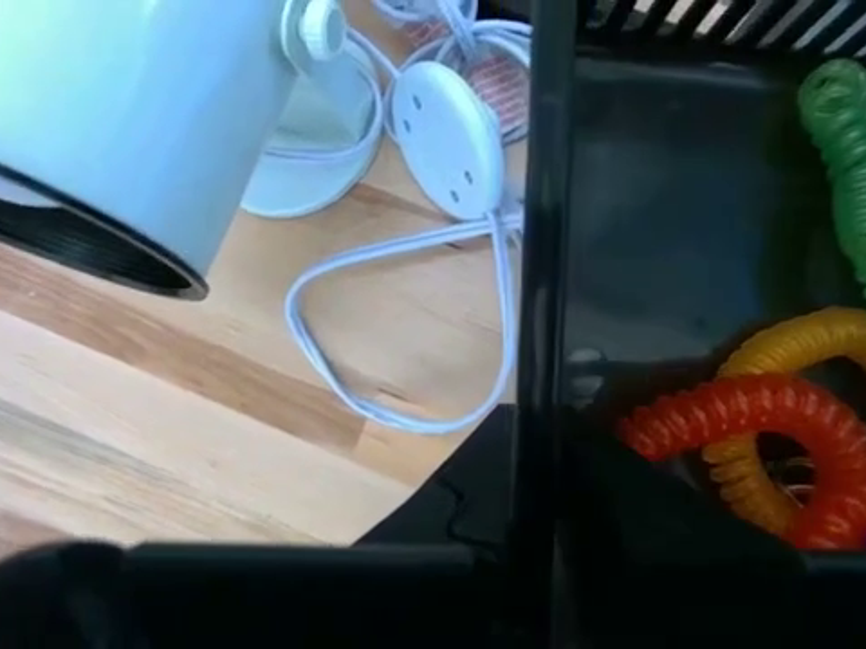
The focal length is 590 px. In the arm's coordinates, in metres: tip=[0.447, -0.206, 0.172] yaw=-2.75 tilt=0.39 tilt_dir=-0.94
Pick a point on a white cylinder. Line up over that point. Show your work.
White cylinder: pixel (107, 100)
Where the gripper would land: (537, 371)
Offset right in the image ~ -0.101 m
Offset up in the image ~ 0.073 m
Image right, in the arm's axes = (cos(yaw), sin(yaw)) = (cos(-2.75), sin(-2.75)) = (-0.924, -0.382)
Image up, in the arm's axes = (-sin(yaw), cos(yaw)) = (0.382, -0.924)
Move = offset right * image right + offset up * image up = -0.101 * (-0.924, -0.382) + 0.073 * (0.382, -0.924) = (0.121, -0.029) m
Target = tip + move = (0.447, -0.206) + (0.121, -0.029) = (0.568, -0.235) m
Distance to move = sqrt(0.121**2 + (-0.029)**2) = 0.124 m
Lined up before the move (within 0.02 m)? 0.124 >= 0.02, so no
